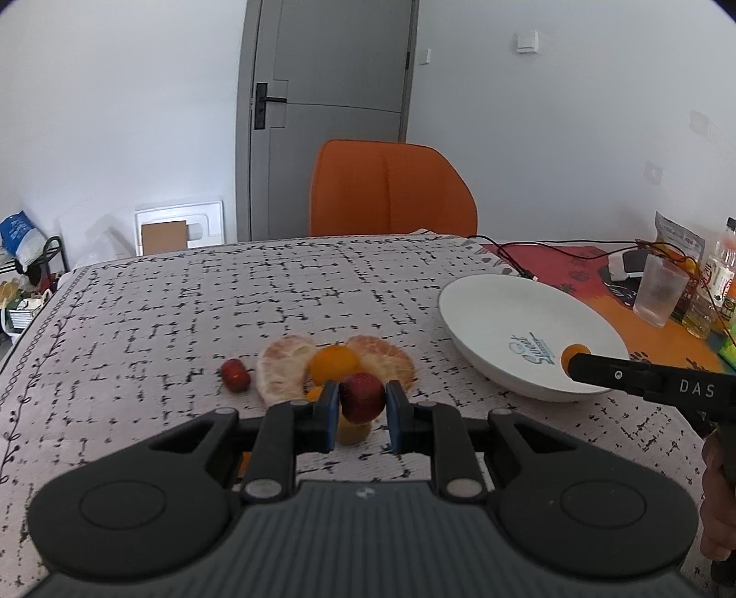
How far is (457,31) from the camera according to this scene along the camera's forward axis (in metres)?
1.113

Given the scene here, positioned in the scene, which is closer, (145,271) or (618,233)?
(145,271)

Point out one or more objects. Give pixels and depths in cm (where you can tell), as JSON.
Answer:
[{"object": "plate", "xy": [483, 317], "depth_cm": 34.9}, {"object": "clear cup", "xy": [658, 294]}, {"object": "black cable", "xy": [526, 272]}, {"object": "small red fruit", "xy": [361, 401], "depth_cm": 13.7}, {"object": "orange chair", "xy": [391, 188], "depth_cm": 85.6}]

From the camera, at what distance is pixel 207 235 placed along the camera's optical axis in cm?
156.7

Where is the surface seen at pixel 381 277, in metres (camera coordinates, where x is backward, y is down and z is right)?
(-0.437, -0.038, 0.021)

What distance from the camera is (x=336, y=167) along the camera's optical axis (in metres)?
0.734

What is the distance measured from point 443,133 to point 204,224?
1225mm

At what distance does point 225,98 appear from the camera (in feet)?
4.244

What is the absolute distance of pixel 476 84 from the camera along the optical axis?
1.121 meters

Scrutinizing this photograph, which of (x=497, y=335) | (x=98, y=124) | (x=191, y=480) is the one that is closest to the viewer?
(x=191, y=480)

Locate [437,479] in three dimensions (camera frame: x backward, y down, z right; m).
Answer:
(-0.063, 0.035, 0.015)

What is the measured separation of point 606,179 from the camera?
72.5 cm

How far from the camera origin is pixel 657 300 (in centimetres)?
40.2

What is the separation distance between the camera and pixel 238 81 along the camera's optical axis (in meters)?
1.262

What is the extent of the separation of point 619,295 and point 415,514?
25.55 inches

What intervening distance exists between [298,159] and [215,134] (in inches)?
17.23

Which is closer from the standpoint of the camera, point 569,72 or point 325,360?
point 325,360

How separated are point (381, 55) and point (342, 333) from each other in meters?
1.729
